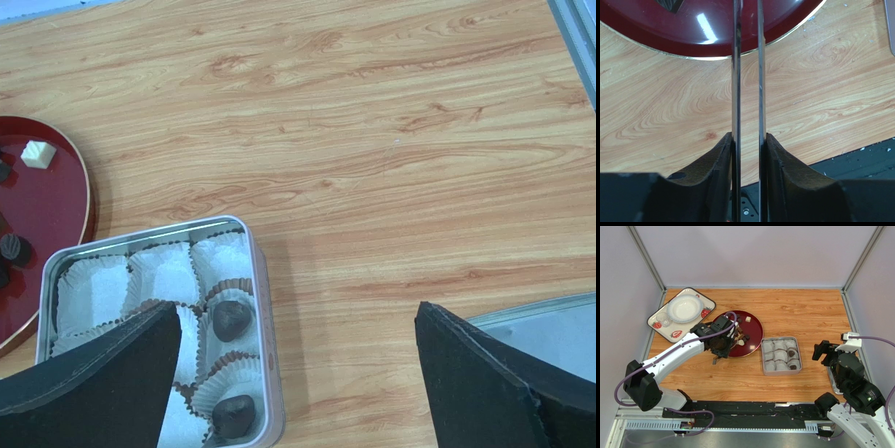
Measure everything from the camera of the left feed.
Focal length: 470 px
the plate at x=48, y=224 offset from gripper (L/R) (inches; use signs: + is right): -10
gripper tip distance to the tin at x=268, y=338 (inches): 9
